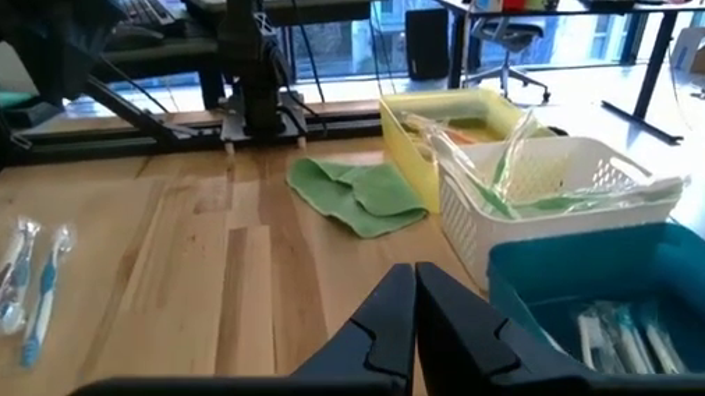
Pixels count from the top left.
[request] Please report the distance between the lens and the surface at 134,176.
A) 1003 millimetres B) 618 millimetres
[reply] B)
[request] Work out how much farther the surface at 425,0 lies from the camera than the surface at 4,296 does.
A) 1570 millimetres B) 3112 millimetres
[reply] B)
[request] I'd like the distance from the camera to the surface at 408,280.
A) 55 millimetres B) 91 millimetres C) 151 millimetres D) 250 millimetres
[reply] B)
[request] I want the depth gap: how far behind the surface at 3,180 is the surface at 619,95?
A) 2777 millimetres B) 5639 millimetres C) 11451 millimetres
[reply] A)
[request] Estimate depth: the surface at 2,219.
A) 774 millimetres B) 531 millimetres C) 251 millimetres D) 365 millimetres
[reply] B)
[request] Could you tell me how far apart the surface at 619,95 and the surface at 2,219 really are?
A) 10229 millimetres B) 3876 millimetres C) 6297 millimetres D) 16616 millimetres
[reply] B)
